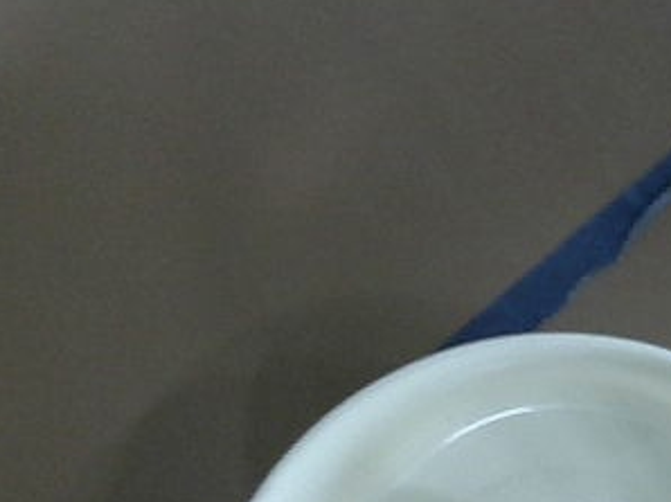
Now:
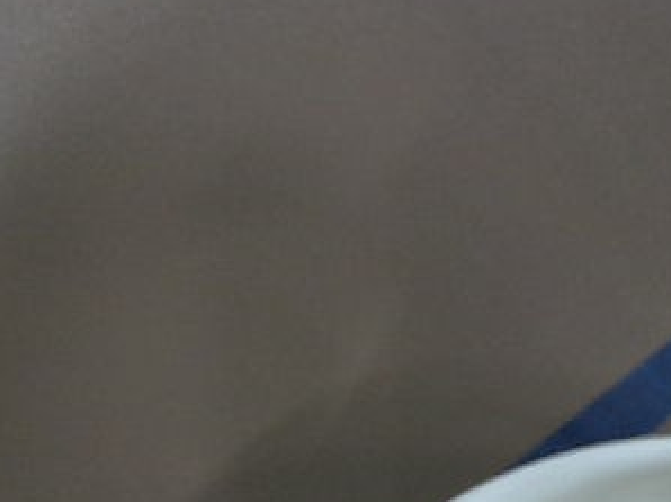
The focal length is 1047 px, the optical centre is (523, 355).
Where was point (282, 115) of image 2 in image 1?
[196, 99]
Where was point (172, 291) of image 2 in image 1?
[108, 247]
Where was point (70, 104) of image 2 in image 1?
[11, 90]
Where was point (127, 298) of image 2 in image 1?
[69, 253]
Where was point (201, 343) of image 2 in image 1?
[135, 289]
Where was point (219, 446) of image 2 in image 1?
[154, 375]
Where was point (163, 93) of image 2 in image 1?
[92, 80]
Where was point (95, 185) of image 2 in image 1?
[36, 159]
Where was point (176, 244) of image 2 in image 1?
[110, 207]
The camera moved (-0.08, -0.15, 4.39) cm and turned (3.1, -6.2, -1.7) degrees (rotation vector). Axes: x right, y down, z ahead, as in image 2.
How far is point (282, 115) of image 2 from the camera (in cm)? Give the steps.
In image 1: (196, 99)
Lens distortion: small
Corrected for the turn = (196, 99) rotated by (-3.1, 6.2, 1.7) degrees = (326, 157)
Shift in x = 326 - 282 = 44 px
Pixels from centre = 326 - 523 = -197 px
Depth = (focal length × move right - pixels from centre × move ahead) / shift = (1047 × (-0.08) - (-197) × 4.39) / 44 = (-83.76 - (-864.83)) / 44 = 781.07 / 44 = 17.8 cm
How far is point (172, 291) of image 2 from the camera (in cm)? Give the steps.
In image 1: (108, 247)
Lens distortion: small
Corrected for the turn = (108, 247) rotated by (-3.1, 6.2, 1.7) degrees = (238, 297)
Shift in x = 238 - 172 = 66 px
Pixels from centre = 238 - 523 = -285 px
Depth = (focal length × move right - pixels from centre × move ahead) / shift = (1047 × (-0.08) - (-285) × 4.39) / 66 = (-83.76 - (-1251.15)) / 66 = 1167.39 / 66 = 17.7 cm
